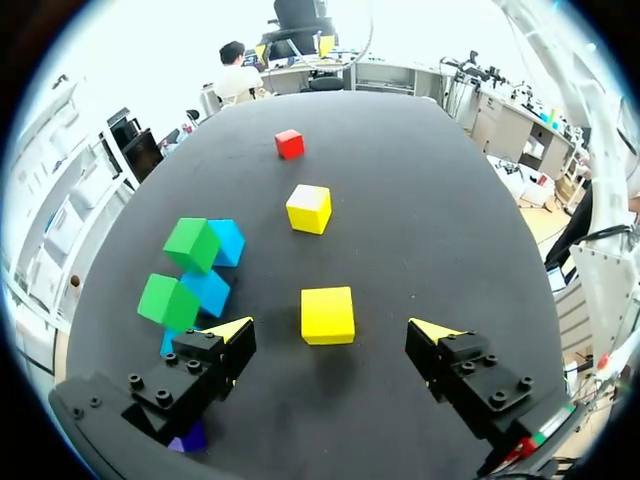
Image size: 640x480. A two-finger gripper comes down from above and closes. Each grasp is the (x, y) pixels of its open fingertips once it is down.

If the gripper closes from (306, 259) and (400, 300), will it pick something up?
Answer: No

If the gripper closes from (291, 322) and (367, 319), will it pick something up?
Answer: Yes

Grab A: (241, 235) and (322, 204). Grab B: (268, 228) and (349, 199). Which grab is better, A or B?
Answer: B

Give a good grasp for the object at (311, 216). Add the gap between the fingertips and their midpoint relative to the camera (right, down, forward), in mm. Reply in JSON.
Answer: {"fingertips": [[287, 243], [332, 193]], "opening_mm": 73, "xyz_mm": [-17, -27, 196]}

